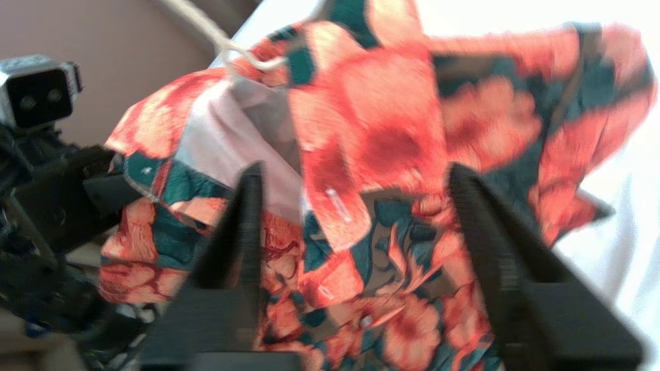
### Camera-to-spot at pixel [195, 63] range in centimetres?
148.6 centimetres

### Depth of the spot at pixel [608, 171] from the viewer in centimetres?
41.4 centimetres

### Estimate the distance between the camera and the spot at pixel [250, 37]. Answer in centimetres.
84.3 centimetres

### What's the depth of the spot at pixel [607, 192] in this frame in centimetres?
41.4 centimetres

